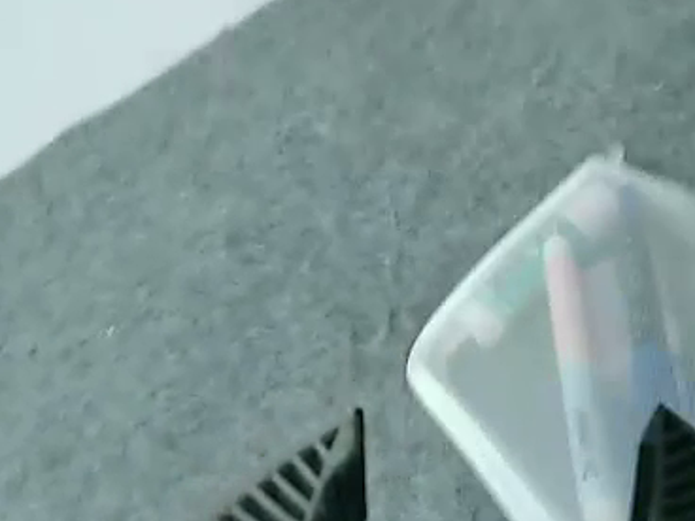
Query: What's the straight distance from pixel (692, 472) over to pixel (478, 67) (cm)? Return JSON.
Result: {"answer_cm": 36.6}
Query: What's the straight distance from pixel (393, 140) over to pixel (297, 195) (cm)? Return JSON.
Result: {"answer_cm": 5.8}
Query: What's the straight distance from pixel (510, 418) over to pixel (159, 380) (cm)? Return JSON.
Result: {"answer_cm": 18.6}
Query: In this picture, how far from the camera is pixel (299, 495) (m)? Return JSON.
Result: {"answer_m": 0.107}
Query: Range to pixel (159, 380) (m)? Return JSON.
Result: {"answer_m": 0.437}
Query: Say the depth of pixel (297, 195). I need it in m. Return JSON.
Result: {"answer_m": 0.454}
